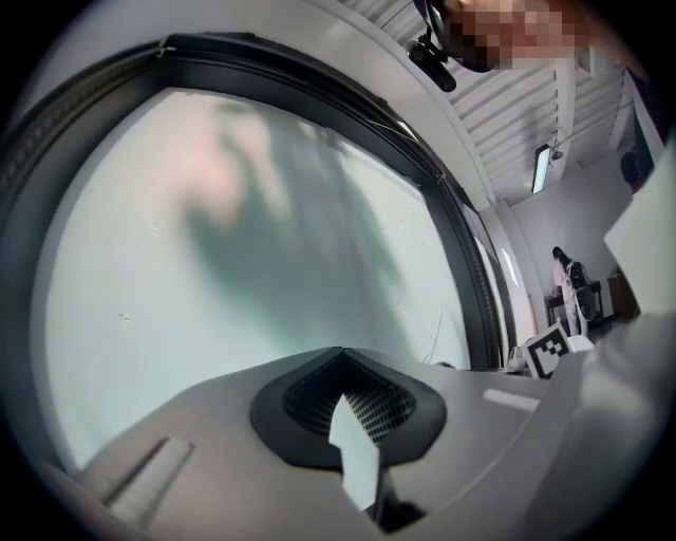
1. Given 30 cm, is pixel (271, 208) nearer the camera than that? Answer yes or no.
Yes.
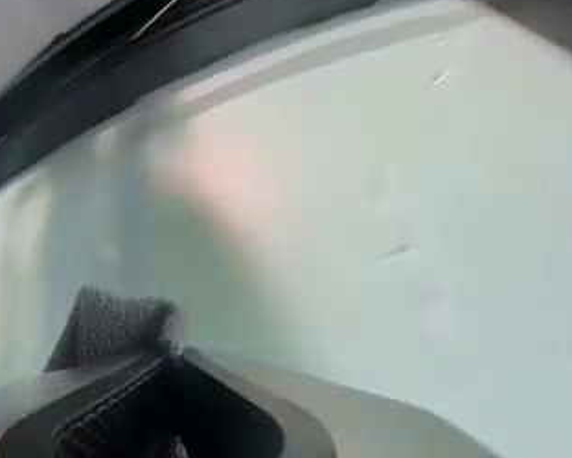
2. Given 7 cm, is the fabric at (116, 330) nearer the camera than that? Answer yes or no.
No.
